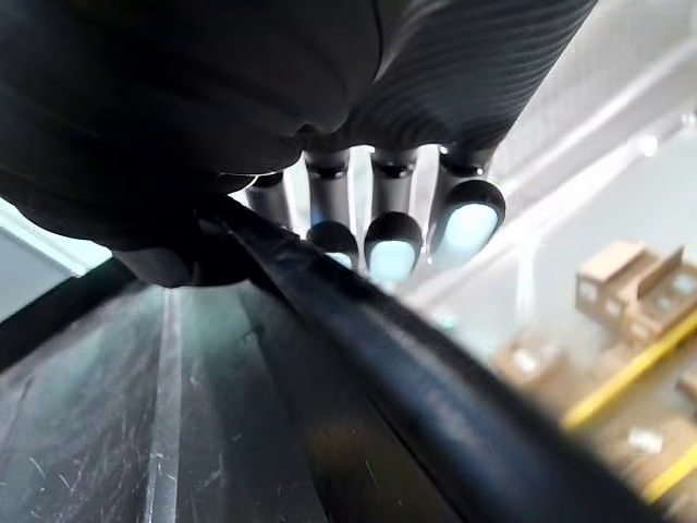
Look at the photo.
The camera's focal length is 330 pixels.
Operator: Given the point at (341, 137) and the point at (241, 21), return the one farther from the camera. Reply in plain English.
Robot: The farther one is the point at (341, 137).
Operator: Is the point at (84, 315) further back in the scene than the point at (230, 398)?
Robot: yep
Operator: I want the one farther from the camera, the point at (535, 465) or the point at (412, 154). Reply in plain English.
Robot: The farther one is the point at (412, 154).
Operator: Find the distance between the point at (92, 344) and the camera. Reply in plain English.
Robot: Somewhere near 18.9 centimetres.
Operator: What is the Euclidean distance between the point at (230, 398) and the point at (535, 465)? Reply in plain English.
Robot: I get 7.5 centimetres.
